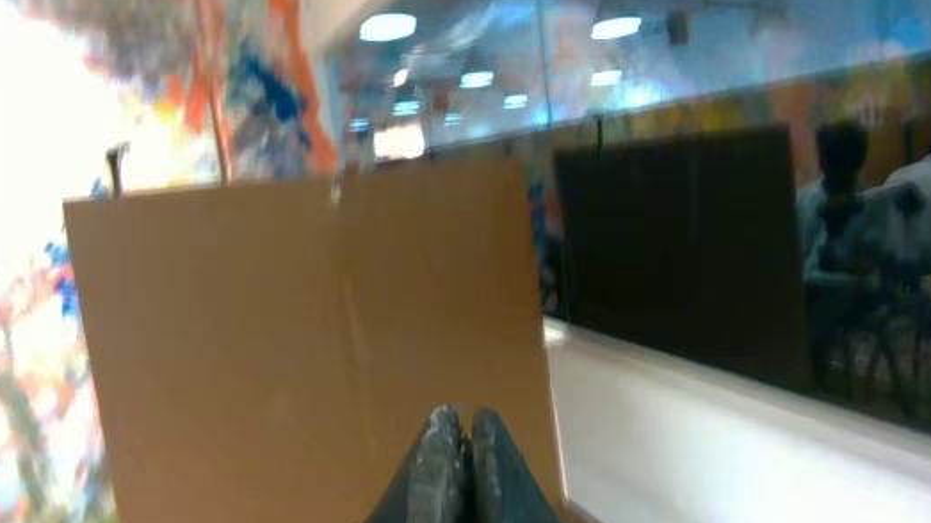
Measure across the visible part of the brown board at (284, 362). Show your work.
Physical size ≈ 80.0 cm
Edge pixels: (95, 383), (541, 334)
Apparent size = √((541 - 95)² + (383 - 334)²) = 449 px
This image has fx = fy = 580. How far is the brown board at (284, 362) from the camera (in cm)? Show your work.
Depth = focal length × physical size / apparent size = 580 × 80.0 / 449 = 103.3 cm
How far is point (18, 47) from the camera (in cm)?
196.3
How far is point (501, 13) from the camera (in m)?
1.441
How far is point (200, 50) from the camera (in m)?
2.257
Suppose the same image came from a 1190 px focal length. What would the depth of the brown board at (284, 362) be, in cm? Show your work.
Depth = focal length × physical size / apparent size = 1190 × 80.0 / 449 = 212.0 cm
